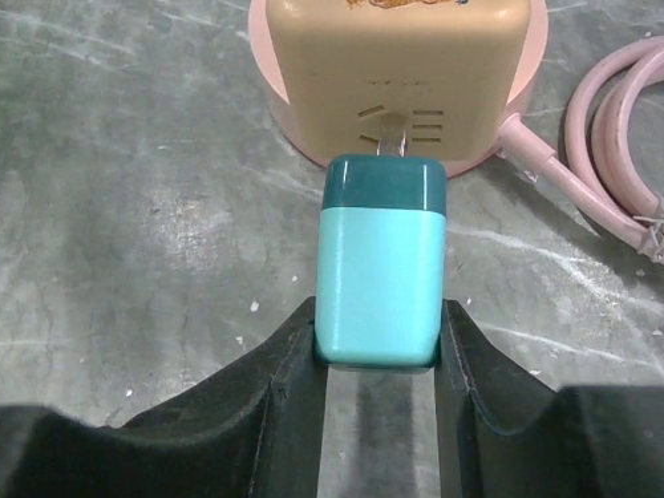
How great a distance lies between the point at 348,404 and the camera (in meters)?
0.175

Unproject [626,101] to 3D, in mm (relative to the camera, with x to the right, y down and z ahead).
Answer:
(101, -51, 185)

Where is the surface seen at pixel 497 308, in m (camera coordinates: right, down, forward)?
(0.053, 0.019, 0.180)

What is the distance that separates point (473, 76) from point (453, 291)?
0.077 meters

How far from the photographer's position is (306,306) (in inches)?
5.51

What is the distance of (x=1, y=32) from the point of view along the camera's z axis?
0.243 m

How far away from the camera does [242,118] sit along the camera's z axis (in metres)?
0.216

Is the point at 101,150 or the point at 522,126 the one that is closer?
the point at 522,126

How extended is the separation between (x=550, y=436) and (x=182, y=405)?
0.061m

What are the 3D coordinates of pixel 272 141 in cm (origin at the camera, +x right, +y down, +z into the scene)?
(-2.0, -3.9, 21.1)

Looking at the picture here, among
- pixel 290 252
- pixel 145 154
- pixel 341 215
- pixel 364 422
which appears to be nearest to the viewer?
pixel 341 215

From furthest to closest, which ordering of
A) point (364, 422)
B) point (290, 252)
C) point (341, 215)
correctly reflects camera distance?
1. point (290, 252)
2. point (364, 422)
3. point (341, 215)

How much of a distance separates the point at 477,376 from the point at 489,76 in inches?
2.81

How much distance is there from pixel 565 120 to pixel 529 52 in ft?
0.118

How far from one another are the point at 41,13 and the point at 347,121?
16.4cm

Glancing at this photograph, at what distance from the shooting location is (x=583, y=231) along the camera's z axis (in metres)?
0.185

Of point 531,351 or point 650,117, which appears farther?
point 650,117

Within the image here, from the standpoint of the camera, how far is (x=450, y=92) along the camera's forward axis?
0.132 meters

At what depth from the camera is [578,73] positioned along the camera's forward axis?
209 mm

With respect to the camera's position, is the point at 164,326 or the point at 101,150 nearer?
the point at 164,326

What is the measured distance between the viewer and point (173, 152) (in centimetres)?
21.4

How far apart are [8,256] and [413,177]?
150 mm

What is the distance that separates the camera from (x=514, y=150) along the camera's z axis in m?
0.184
